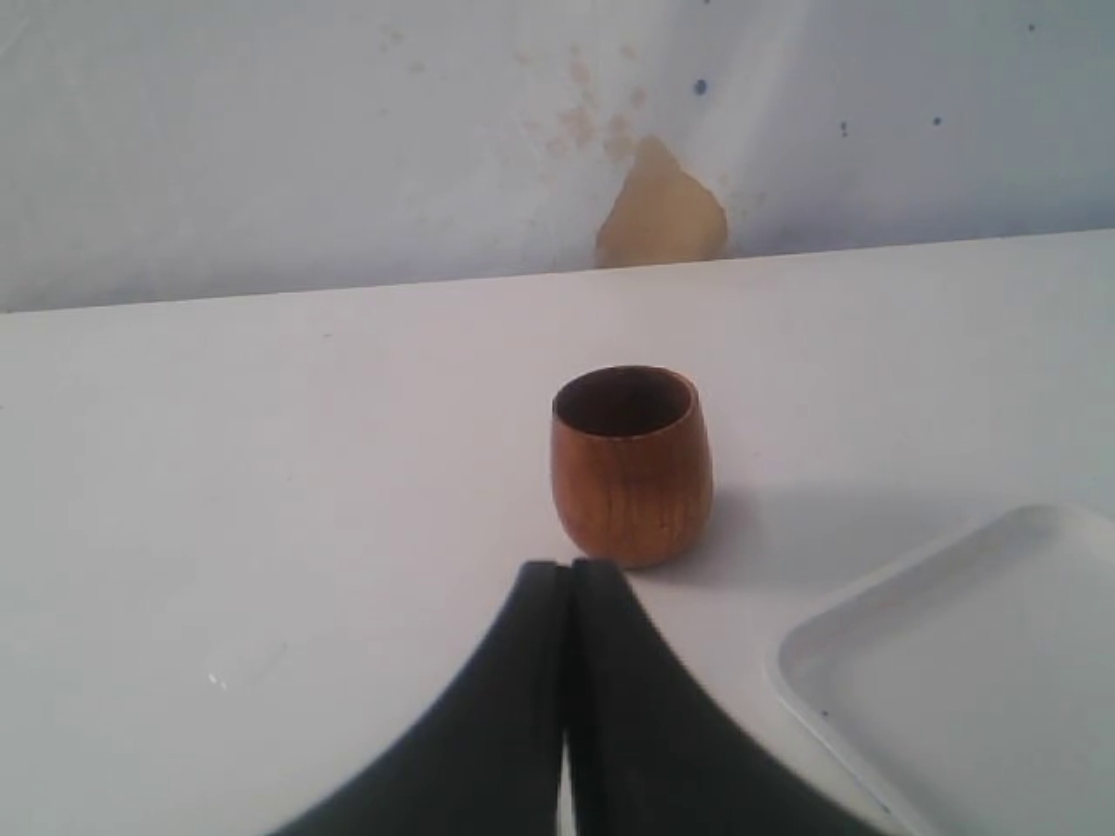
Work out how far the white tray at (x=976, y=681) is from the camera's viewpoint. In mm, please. 320mm
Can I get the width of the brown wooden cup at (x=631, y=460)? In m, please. 0.072m
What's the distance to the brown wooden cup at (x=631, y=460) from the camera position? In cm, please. 35.9cm
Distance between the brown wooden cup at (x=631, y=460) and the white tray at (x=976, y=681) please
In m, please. 0.151m
